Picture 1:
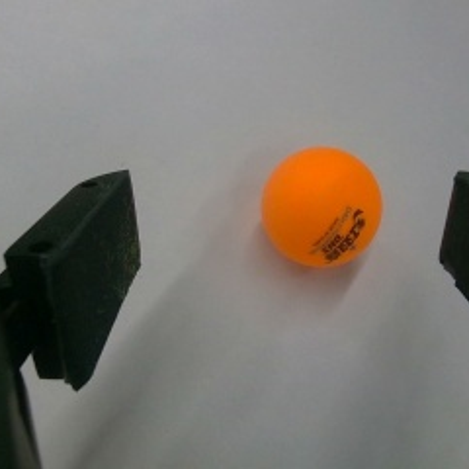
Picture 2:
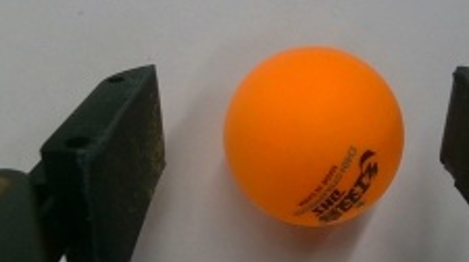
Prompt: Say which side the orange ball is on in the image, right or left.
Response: Right.

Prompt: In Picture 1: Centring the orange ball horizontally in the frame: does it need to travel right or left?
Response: Left.

